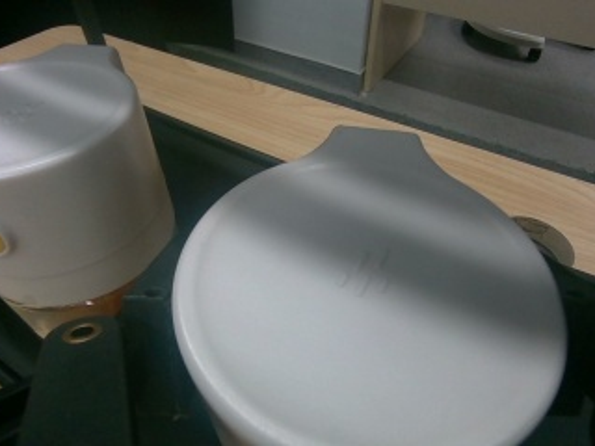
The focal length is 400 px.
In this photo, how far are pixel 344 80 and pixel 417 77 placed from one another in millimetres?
333

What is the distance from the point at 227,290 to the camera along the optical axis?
7.2cm

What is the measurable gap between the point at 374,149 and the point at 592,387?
0.209 feet

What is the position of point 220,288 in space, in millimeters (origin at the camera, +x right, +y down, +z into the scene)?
(-14, 12, 73)

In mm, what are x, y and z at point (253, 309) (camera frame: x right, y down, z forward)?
(-8, 15, 70)

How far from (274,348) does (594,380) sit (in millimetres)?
60

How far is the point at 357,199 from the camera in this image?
0.085 metres

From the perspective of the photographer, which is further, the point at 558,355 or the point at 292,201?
the point at 292,201

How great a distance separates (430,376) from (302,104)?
0.384m

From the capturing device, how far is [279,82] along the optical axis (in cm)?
160.5

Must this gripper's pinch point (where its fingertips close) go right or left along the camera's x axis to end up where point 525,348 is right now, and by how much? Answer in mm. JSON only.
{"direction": "right", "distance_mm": 26}

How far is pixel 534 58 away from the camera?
68.65 inches

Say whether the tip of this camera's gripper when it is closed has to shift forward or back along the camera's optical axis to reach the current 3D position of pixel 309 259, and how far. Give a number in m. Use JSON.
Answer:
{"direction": "back", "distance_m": 0.035}

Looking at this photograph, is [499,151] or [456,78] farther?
[456,78]

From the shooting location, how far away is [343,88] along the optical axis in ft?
5.176

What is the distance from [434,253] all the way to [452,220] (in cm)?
1.0

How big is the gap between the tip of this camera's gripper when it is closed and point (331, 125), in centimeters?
29.8

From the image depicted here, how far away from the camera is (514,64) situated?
5.726 ft

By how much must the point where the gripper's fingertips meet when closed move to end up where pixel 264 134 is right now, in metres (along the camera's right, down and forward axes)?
(-0.042, -0.092, 0.268)

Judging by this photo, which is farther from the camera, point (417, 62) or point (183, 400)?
point (417, 62)

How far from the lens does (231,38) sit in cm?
166.4

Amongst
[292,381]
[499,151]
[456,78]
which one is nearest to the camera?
[292,381]

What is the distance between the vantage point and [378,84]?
5.334 feet

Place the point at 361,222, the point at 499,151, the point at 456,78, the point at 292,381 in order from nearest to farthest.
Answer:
the point at 292,381, the point at 361,222, the point at 499,151, the point at 456,78

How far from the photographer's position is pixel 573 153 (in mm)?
1324

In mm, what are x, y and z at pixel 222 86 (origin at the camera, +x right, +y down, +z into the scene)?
(-82, -149, 443)

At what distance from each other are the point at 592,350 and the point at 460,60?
1961 millimetres
